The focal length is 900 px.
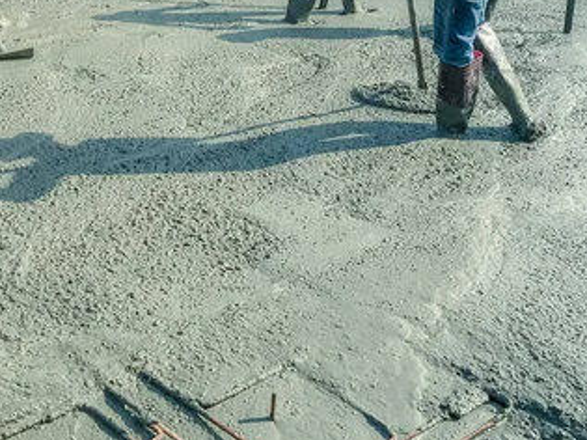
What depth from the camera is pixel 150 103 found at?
5.22 m

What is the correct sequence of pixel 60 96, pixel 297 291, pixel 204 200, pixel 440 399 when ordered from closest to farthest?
pixel 440 399, pixel 297 291, pixel 204 200, pixel 60 96

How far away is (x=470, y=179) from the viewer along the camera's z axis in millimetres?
4342

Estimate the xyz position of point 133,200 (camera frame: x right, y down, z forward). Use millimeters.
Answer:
(-731, -88, 4096)

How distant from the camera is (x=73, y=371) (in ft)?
9.59

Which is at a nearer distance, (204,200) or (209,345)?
(209,345)

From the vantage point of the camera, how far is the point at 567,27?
6589 millimetres

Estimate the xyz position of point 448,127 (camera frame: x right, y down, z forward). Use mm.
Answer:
(814, -484, 4827)

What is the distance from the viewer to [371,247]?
3729 mm

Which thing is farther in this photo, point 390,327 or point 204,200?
point 204,200

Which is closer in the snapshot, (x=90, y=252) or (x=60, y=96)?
(x=90, y=252)

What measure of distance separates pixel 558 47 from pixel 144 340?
13.9 feet

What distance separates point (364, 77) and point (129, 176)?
6.54ft

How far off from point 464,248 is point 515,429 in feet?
3.68

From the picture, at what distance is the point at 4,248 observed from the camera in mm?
3663

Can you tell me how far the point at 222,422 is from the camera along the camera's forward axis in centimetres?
270

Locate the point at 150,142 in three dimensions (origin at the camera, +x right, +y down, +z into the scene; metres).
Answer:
(-0.75, -0.40, 4.70)

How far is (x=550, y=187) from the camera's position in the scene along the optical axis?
4259 mm

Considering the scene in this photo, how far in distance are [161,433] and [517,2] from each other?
5.94 m

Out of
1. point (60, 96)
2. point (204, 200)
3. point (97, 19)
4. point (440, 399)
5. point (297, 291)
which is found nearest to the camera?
point (440, 399)

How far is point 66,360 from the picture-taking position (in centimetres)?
297

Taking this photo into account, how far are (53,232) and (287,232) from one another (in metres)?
1.00

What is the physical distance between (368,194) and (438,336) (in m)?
1.20
